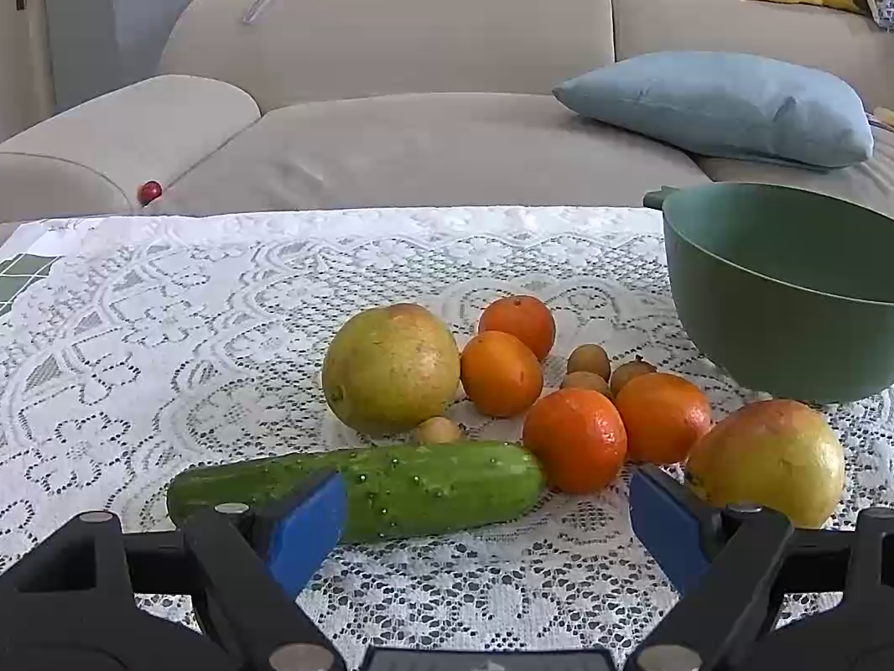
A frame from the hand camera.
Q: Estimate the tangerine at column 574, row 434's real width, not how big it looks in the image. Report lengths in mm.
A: I'd say 39 mm.
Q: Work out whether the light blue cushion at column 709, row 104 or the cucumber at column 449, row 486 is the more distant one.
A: The light blue cushion, I'd say.
